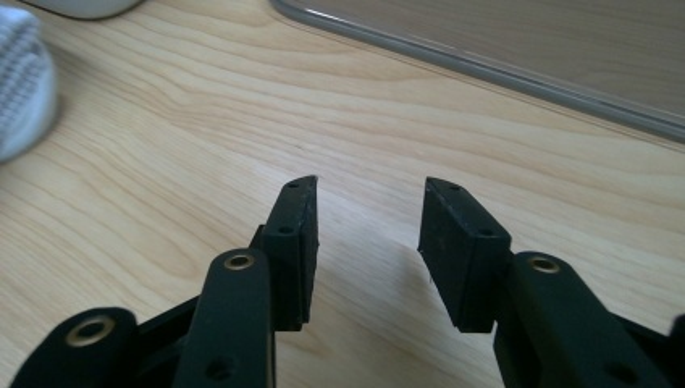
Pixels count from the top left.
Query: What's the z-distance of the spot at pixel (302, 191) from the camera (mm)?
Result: ~91 millimeters
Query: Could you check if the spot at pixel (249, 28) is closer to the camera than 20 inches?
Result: Yep
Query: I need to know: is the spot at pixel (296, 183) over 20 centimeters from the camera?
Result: Nope
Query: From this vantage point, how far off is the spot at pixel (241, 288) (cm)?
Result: ~6.1 centimeters
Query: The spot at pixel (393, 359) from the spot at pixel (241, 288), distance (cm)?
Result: ~6.3 centimeters
